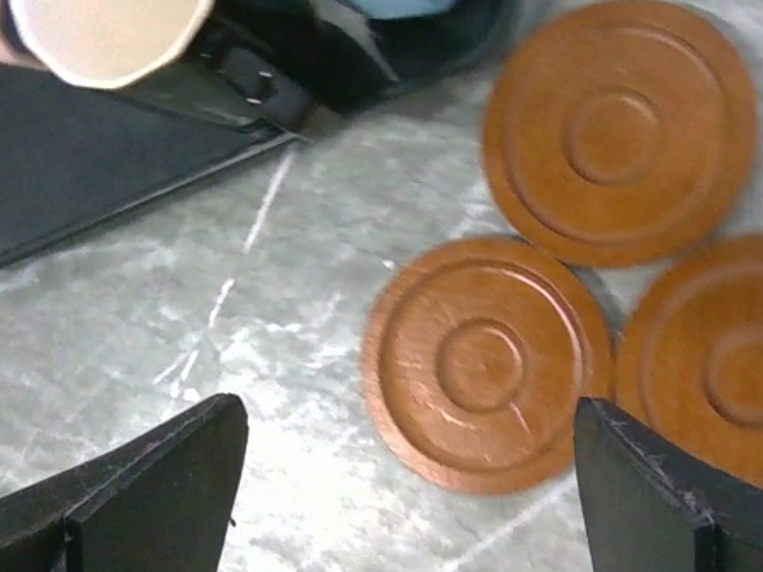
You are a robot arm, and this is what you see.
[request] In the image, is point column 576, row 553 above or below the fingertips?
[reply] Below
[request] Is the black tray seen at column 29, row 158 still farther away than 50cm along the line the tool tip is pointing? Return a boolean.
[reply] False
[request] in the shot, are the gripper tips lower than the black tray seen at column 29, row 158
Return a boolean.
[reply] True
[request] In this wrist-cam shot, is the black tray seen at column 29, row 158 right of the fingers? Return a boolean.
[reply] False
